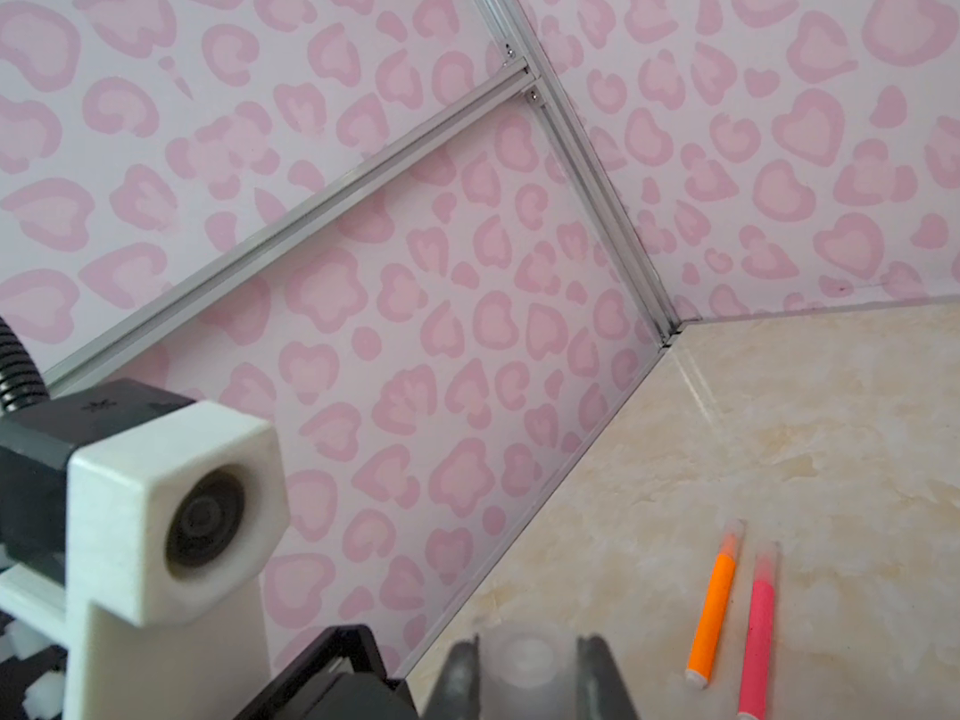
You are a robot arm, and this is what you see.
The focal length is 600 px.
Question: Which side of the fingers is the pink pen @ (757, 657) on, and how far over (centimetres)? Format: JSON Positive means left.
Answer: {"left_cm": -15.6}

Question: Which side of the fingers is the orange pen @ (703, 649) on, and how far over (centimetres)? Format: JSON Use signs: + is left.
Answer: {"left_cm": -12.9}

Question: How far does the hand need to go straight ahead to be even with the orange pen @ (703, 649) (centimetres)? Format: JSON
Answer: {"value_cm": 21.8}

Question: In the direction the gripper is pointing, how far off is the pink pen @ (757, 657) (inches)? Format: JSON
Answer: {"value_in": 7.8}

